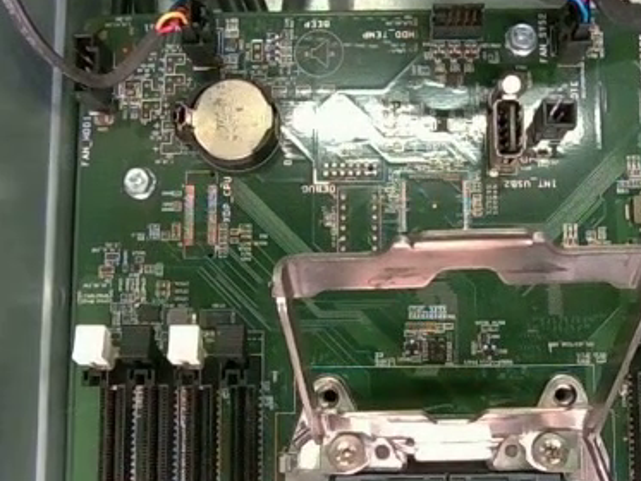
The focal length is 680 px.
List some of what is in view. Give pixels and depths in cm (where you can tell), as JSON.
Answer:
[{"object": "round battery", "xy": [232, 126], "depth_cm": 16.9}, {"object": "cover", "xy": [464, 260]}]

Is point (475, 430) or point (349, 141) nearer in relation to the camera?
point (475, 430)

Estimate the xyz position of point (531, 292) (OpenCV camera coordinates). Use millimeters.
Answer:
(51, 13, 159)

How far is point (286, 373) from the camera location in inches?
6.38

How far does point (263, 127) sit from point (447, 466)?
9.1cm

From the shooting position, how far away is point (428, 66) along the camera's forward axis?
171 millimetres

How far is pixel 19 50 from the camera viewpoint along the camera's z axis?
15.9 centimetres

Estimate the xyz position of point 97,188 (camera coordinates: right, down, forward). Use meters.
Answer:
(-0.055, -0.013, 0.176)

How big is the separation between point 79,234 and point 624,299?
0.134 meters

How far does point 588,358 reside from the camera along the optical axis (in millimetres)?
154

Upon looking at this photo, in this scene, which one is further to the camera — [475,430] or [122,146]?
[122,146]

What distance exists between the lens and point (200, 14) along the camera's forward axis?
164mm

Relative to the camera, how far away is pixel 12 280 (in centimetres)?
15.3

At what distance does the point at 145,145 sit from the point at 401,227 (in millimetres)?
67

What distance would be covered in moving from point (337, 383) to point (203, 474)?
38mm

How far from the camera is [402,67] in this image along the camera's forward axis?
17.2cm

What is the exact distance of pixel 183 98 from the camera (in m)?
0.177
